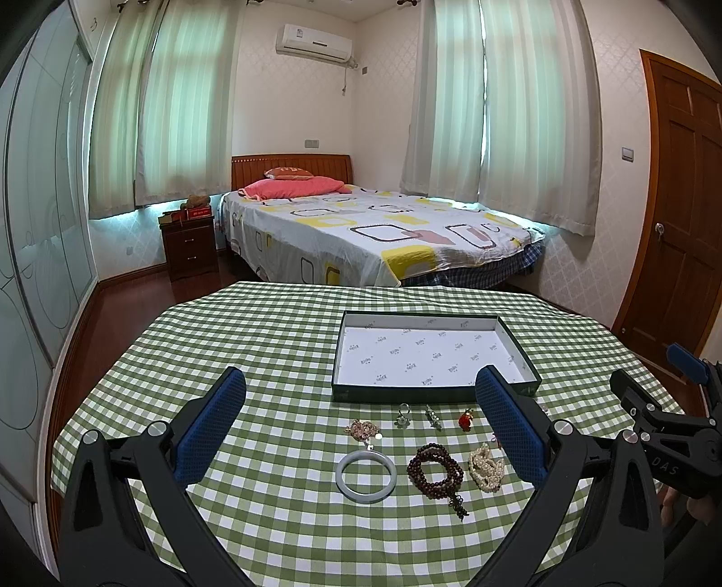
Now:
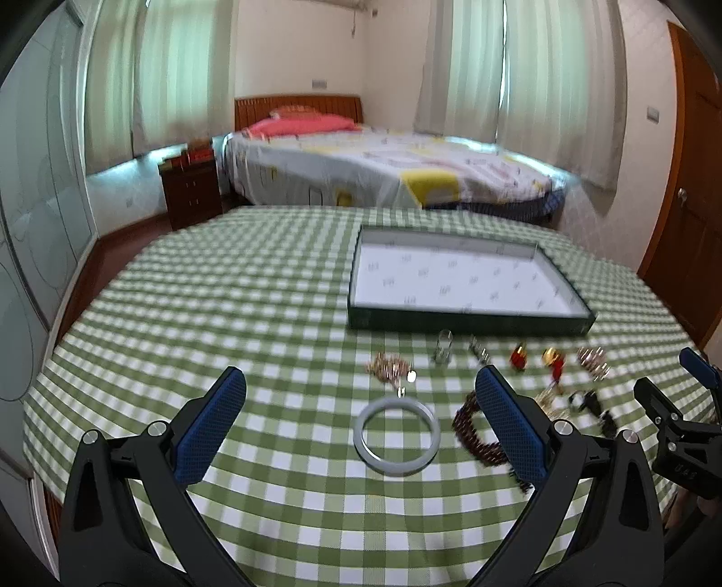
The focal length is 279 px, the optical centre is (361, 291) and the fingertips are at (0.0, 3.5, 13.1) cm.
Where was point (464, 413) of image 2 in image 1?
[415, 462]
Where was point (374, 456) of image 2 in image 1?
[349, 490]
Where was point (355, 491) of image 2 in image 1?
[336, 512]
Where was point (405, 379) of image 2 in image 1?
[373, 438]
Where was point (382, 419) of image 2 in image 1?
[356, 466]
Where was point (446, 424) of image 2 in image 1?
[402, 469]
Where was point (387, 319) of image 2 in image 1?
[362, 393]
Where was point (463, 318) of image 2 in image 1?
[422, 391]
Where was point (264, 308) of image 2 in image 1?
[268, 382]
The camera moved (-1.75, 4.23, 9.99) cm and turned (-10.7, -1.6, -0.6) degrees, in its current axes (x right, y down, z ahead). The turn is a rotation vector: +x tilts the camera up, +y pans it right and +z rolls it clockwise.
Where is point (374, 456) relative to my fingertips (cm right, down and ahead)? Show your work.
Same point in image 1: (349, 490)
Lens distortion: too large to triangulate
Estimated depth ~ 17.8 cm
Right of the camera ~ 0.9 cm
Down from the camera ~ 12.1 cm
Offset = (right, down, depth) - fingertips = (0.9, 12.1, 17.8) - (0.0, 3.5, 13.1) = (0.9, 8.6, 4.7) cm
Is that point where the fingertips would close? no
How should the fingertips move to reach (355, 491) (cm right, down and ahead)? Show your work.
Same point in image 1: (336, 512)
Lens distortion: too large to triangulate
Estimated depth ~ 16.0 cm
Right of the camera ~ -0.5 cm
Down from the camera ~ 14.2 cm
Offset = (right, down, depth) - fingertips = (-0.5, 14.2, 16.0) - (0.0, 3.5, 13.1) = (-0.5, 10.7, 2.9) cm
Is that point where the fingertips would close? no
